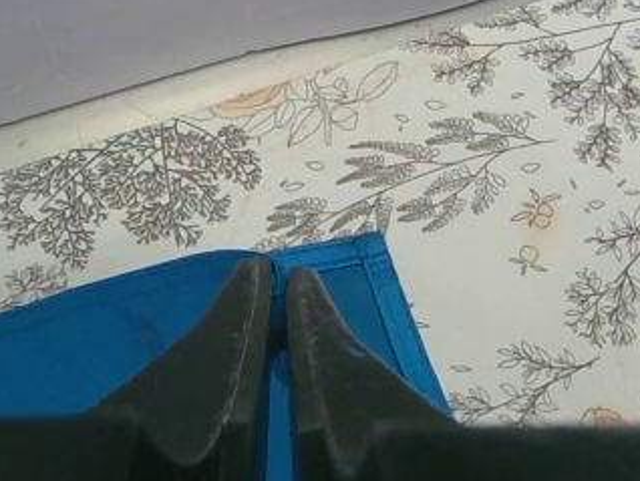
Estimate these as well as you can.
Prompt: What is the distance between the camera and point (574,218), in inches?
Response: approx. 10.0 in

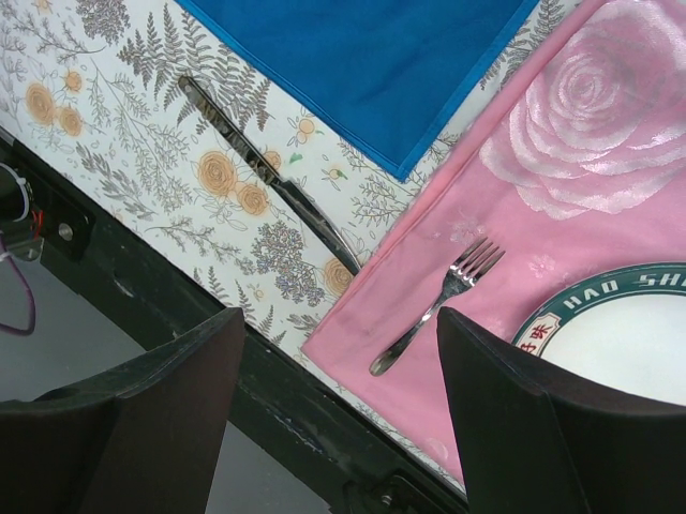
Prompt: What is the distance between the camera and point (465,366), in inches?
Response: approx. 4.5 in

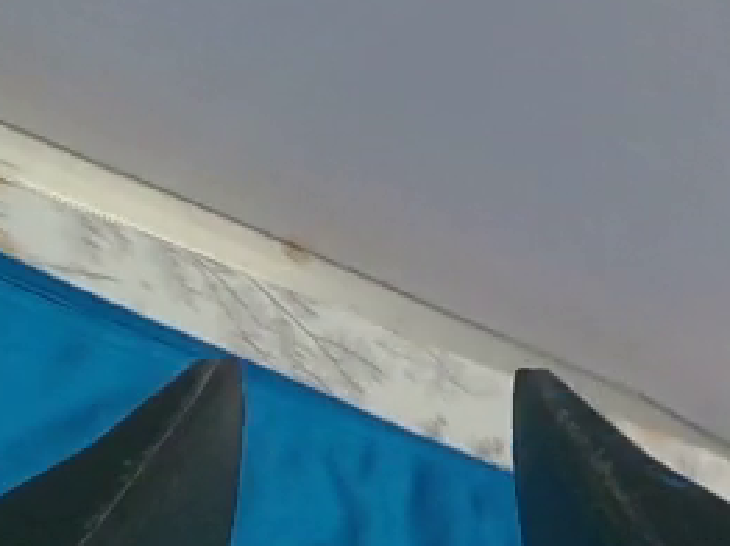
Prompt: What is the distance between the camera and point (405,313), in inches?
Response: approx. 17.8 in

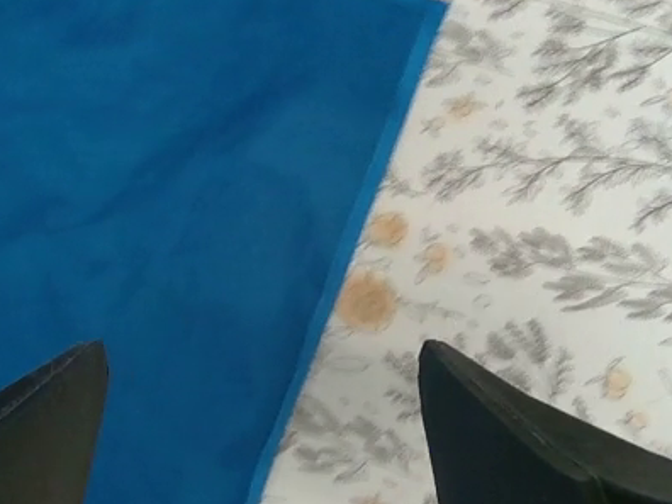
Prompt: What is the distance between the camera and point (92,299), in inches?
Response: approx. 14.0 in

